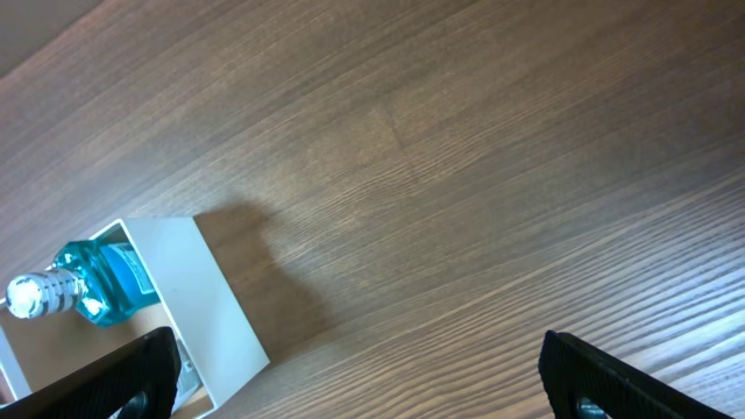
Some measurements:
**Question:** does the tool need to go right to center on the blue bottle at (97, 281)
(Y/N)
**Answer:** N.

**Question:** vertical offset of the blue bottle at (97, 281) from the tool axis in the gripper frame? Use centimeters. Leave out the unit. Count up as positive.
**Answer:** -10.8

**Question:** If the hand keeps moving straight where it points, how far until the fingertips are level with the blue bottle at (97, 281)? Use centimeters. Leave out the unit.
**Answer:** 17.7

